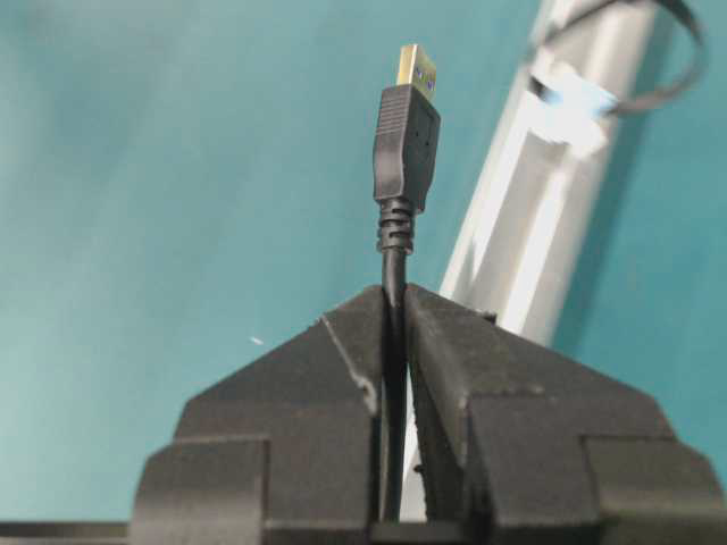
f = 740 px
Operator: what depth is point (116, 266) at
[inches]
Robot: 9.0
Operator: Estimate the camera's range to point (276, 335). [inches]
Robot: 9.0
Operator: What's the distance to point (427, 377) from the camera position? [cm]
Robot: 11.6
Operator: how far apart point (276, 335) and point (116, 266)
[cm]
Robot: 5.4
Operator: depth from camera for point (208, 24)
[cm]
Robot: 24.5
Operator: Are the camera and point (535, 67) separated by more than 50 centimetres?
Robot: No.
